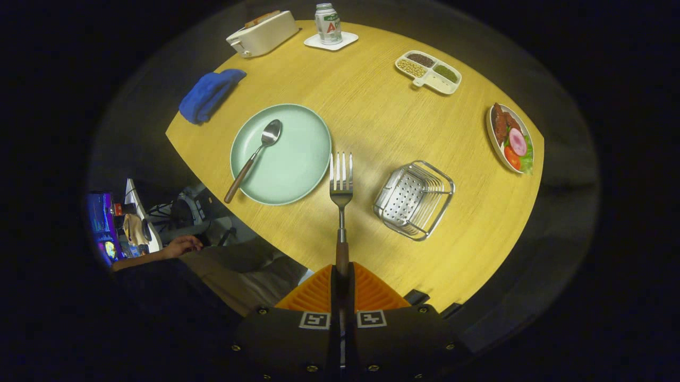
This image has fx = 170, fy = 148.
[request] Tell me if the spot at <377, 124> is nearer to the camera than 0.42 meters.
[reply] yes
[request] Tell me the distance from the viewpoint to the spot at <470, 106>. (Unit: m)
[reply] 0.27 meters
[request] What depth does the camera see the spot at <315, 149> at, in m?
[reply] 0.29 meters
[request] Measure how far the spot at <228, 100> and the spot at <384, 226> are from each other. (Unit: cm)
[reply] 52 centimeters
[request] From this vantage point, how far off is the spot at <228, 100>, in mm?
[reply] 310 millimeters
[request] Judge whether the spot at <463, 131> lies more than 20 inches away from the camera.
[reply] no
